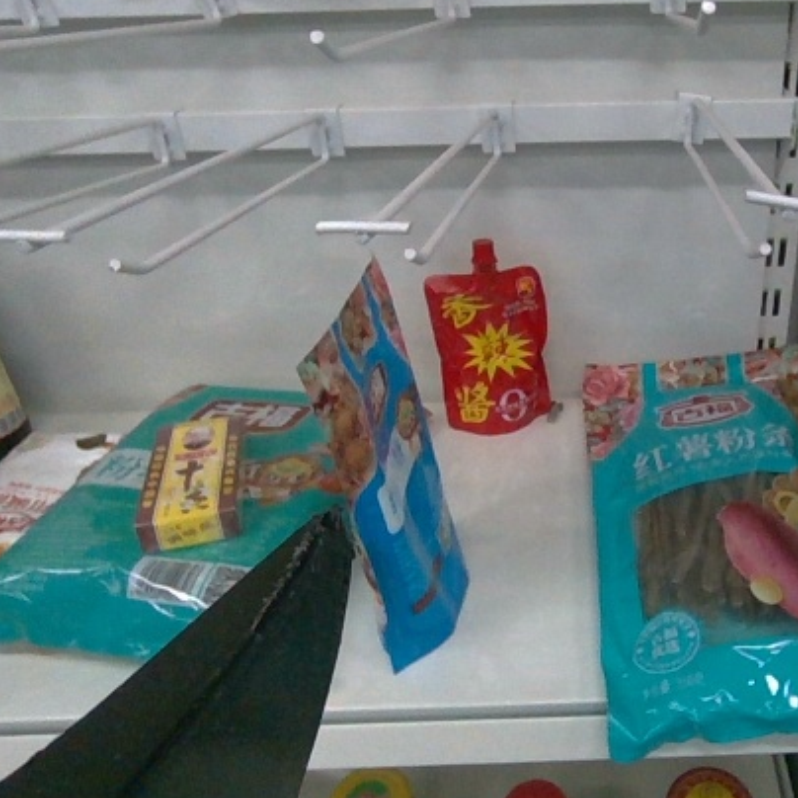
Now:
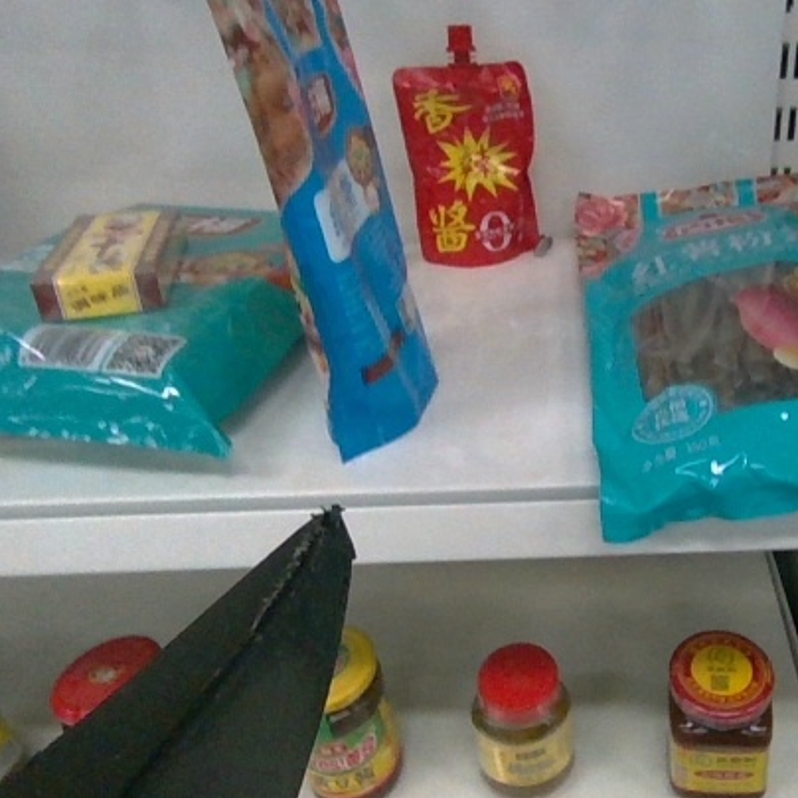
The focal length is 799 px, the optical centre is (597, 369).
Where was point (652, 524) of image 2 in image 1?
[650, 747]
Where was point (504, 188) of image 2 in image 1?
[521, 369]
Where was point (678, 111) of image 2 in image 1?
[675, 294]
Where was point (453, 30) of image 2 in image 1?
[477, 245]
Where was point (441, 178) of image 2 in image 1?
[466, 364]
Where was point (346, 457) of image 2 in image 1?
[397, 668]
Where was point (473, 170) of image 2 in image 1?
[493, 356]
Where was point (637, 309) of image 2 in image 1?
[638, 509]
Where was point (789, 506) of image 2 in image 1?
[760, 733]
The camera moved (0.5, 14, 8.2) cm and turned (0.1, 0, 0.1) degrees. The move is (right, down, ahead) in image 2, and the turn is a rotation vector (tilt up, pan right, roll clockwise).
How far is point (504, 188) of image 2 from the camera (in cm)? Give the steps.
In image 1: (521, 369)
Lens distortion: small
Corrected for the turn = (521, 369) rotated by (-0.1, 0, -0.1) degrees = (521, 371)
Parallax in y = 371 - 188 = 183 px
Pixels from centre = 371 - 369 = 2 px
Depth = (focal length * move down - pixels from centre * move ahead) / parallax = (799 * 14 - 2 * 8.2) / 183 = (11186 - 16.4) / 183 = 11169.6 / 183 = 61.0 cm
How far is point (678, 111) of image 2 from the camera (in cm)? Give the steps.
In image 1: (675, 294)
Lens distortion: small
Corrected for the turn = (675, 294) rotated by (-0.1, 0, -0.1) degrees = (675, 295)
Parallax in y = 295 - 111 = 184 px
Pixels from centre = 295 - 369 = -74 px
Depth = (focal length * move down - pixels from centre * move ahead) / parallax = (799 * 14 - (-74) * 8.2) / 184 = (11186 - (-606.8)) / 184 = 11792.8 / 184 = 64.1 cm
